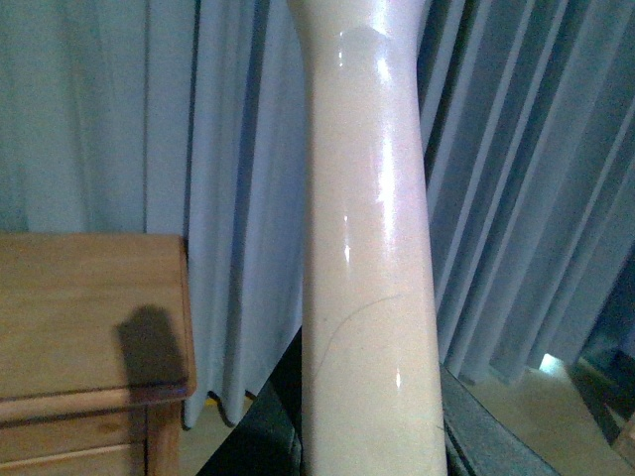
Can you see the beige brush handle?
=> yep
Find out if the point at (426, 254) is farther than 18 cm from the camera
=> nope
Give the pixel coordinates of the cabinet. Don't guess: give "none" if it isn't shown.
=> (80, 298)
